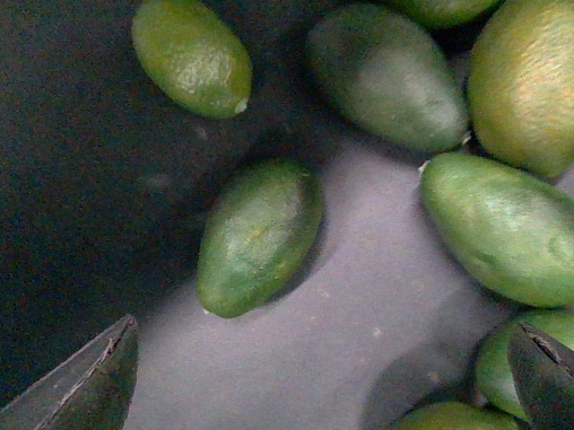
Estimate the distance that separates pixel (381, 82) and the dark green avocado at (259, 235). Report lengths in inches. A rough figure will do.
4
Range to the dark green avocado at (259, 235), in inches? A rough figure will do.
9
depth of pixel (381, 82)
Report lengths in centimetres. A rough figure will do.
23
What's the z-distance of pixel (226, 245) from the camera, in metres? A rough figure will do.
0.23
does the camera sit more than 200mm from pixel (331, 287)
yes
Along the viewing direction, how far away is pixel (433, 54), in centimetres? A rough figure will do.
23
